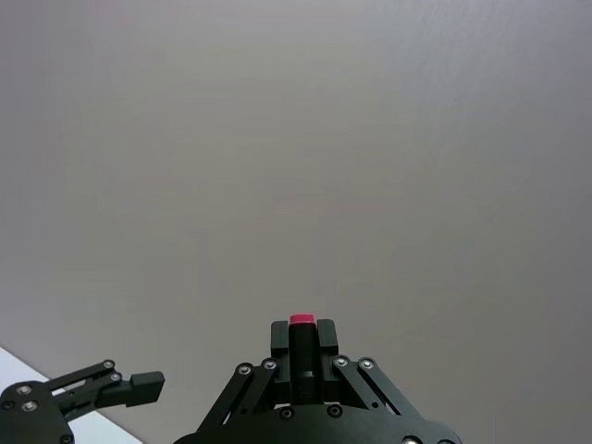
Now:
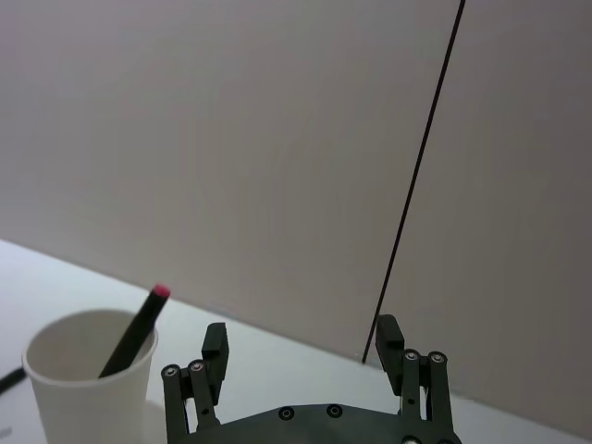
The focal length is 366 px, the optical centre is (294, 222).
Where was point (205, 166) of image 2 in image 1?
[351, 337]
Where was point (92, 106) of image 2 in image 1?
[207, 226]
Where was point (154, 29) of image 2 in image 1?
[323, 157]
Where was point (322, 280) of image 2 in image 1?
out of view
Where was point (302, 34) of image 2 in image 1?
[543, 207]
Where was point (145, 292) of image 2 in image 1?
out of view
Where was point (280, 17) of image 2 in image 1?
[513, 180]
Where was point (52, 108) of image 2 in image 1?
[150, 215]
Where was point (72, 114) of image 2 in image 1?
[176, 228]
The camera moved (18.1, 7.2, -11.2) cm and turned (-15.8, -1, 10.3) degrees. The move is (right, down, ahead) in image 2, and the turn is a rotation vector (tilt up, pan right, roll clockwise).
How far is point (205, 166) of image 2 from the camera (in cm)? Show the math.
Match in image 1: (351, 337)
Lens distortion: small
Corrected for the turn = (351, 337) rotated by (15.8, 1, -10.3) degrees = (365, 221)
Parallax in x = 365 − 205 = 160 px
Pixels from centre = 365 − 294 = 71 px
Depth = (focal length × move right − pixels from centre × move ahead) / parallax = (366 × 18.1 − 71 × (-11.2)) / 160 = (6624.6 − (-795.2)) / 160 = 7419.8 / 160 = 46.4 cm
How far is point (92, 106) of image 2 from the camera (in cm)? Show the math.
Match in image 1: (207, 226)
Lens distortion: small
Corrected for the turn = (207, 226) rotated by (15.8, 1, -10.3) degrees = (204, 139)
Parallax in x = 204 − 92 = 112 px
Pixels from centre = 204 − 294 = -90 px
Depth = (focal length × move right − pixels from centre × move ahead) / parallax = (366 × 18.1 − (-90) × (-11.2)) / 112 = (6624.6 − 1008) / 112 = 5616.6 / 112 = 50.1 cm
